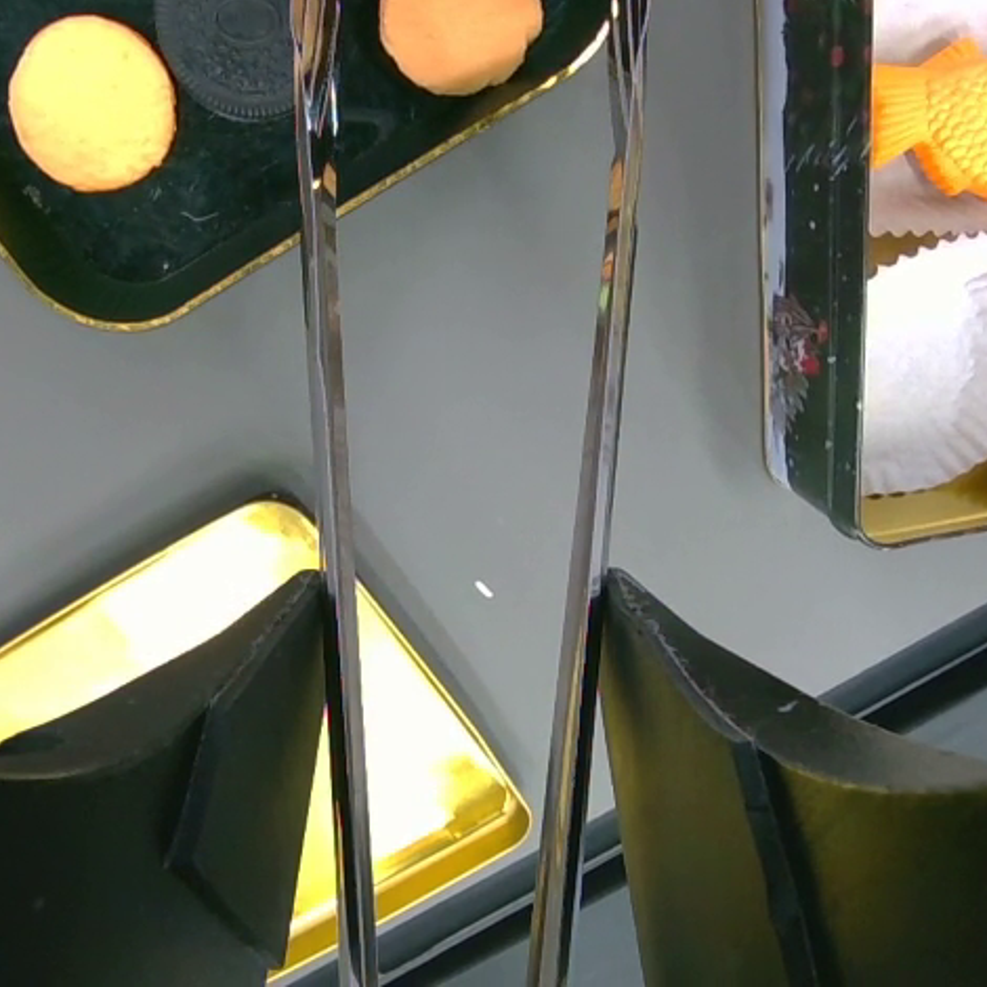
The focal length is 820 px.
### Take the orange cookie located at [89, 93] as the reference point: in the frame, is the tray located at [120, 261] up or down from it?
Down

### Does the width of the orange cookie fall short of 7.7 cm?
Yep

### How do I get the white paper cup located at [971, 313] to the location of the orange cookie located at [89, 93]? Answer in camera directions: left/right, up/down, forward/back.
25.9 cm left; 4.8 cm up; 4.5 cm back

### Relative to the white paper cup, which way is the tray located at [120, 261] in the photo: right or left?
Left

